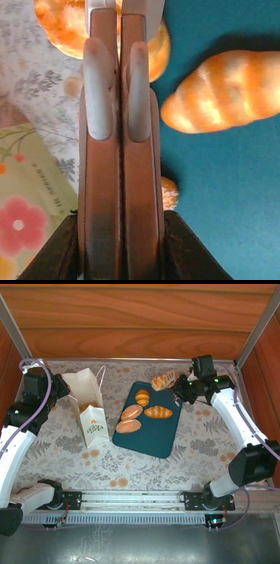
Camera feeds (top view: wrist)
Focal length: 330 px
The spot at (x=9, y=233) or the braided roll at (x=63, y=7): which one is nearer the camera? Going with the braided roll at (x=63, y=7).
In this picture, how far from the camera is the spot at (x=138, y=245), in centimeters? That's 7.8 cm.
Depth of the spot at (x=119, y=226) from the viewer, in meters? That's 0.079 m.
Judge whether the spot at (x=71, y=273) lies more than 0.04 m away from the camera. yes
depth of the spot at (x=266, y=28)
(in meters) About 0.262 m from the camera.
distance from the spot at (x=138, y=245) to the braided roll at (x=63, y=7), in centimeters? 12.6 cm
